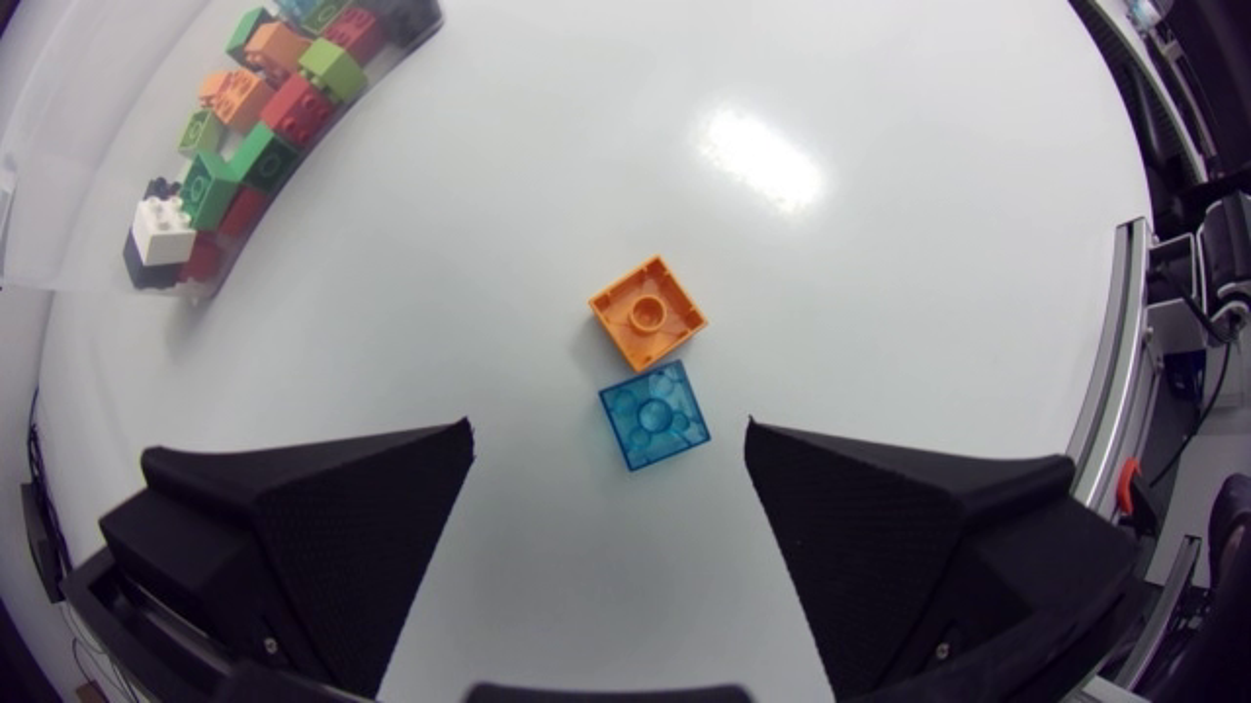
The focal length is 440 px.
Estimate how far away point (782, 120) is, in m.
0.19
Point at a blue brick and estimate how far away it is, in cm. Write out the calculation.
Pixel: (649, 403)
Edge pixels: (613, 432), (695, 399)
Span in pixels = sqrt((695 - 613)**2 + (432 - 399)**2) = 88 px
True span ~ 3.1 cm
Depth = focal length * true span / span in pixels = 440 * 3.1 / 88 = 15.5 cm
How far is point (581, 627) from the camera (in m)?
0.16
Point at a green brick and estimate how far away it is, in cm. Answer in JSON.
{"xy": [262, 163], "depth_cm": 17.1}
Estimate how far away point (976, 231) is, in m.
0.18
